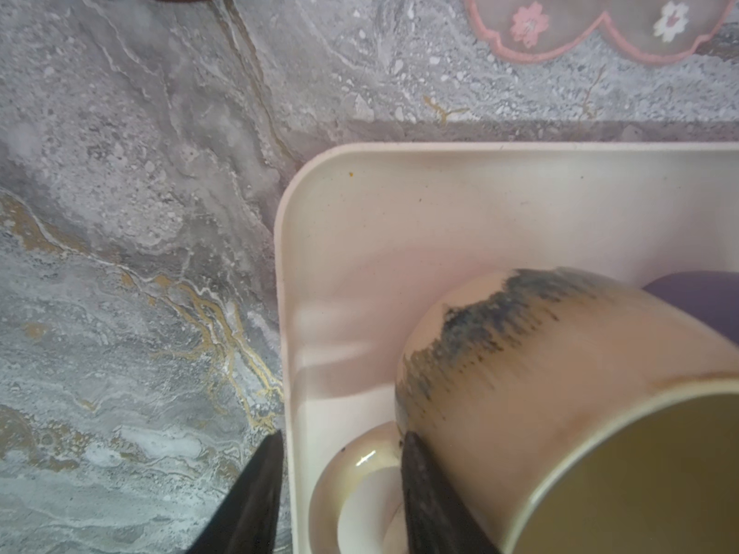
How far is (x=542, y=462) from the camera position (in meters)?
0.068

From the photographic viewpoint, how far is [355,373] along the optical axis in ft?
0.507

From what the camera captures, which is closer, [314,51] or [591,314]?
[591,314]

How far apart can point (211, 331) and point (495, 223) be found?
13.9 centimetres

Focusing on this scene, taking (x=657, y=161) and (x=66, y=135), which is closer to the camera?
(x=66, y=135)

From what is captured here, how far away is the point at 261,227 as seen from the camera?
0.133 metres

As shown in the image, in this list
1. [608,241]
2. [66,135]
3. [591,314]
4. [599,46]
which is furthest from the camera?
[608,241]

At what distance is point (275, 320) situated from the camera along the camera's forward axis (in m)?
0.144

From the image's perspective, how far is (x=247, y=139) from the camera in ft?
0.406

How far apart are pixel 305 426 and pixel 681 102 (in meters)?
0.227

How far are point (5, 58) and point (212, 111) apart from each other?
75 mm

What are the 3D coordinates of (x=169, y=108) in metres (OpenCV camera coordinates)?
(-0.080, -0.063, 0.116)

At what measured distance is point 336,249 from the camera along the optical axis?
0.453 feet

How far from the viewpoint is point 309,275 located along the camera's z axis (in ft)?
0.454

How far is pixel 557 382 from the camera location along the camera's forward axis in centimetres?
7.4

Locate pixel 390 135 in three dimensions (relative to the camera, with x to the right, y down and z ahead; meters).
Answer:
(0.008, -0.057, 0.134)

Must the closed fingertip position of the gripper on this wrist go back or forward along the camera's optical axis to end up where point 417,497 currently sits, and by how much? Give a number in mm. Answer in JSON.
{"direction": "back", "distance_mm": 19}

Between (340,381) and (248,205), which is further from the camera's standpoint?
(340,381)

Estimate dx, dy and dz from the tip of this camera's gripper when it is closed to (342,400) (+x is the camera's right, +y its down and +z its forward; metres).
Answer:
(-0.005, 0.008, 0.062)

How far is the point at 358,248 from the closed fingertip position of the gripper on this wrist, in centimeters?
7.7

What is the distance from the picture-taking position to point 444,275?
150 millimetres

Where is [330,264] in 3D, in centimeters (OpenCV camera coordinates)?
(-1.8, -0.5, 13.9)

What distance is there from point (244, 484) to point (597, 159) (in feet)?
0.581

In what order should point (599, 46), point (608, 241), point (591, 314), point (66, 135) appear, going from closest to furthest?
point (591, 314)
point (66, 135)
point (599, 46)
point (608, 241)

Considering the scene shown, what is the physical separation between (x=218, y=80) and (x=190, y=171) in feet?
0.117

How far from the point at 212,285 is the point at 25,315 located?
8.2cm

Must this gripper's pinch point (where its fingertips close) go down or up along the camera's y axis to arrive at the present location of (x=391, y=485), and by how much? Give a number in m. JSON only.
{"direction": "down", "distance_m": 0.058}
